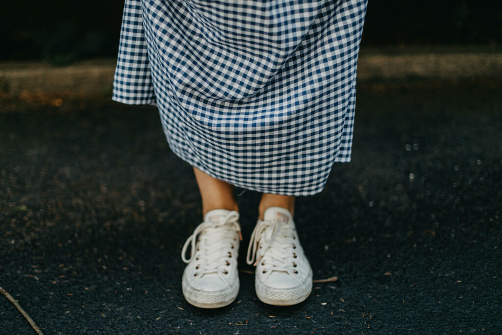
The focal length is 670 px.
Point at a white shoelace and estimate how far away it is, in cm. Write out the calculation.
Position in the image: (213, 244)
Endpoints: (195, 275), (236, 211)
Size in the image = √((236 - 195)² + (275 - 211)²) = 76 px
True size ≈ 13.9 cm
Distance from the camera = focal length × true size / size in the image = 670 × 13.9 / 76 = 122.5 cm
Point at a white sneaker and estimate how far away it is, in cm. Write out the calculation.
Position in the image: (279, 260)
Endpoints: (270, 208), (287, 304)
Size in the image = √((287 - 270)² + (304 - 208)²) = 97 px
True size ≈ 17.6 cm
Distance from the camera = focal length × true size / size in the image = 670 × 17.6 / 97 = 121.6 cm
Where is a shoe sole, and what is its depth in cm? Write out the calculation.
Position in the image: (210, 296)
Endpoints: (183, 295), (236, 296)
Size in the image = √((236 - 183)² + (296 - 295)²) = 53 px
True size ≈ 9.2 cm
Distance from the camera = focal length × true size / size in the image = 670 × 9.2 / 53 = 116.3 cm
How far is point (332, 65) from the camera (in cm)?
108.5
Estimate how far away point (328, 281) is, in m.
1.230
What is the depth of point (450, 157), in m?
1.626
